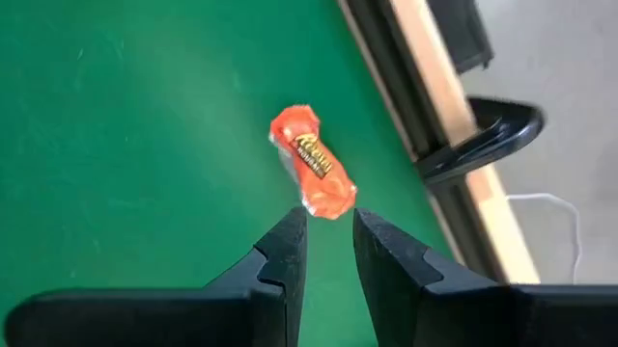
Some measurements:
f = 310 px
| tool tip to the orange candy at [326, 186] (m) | 0.089 |
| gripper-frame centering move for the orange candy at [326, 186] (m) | right by 0.002 and down by 0.022 |
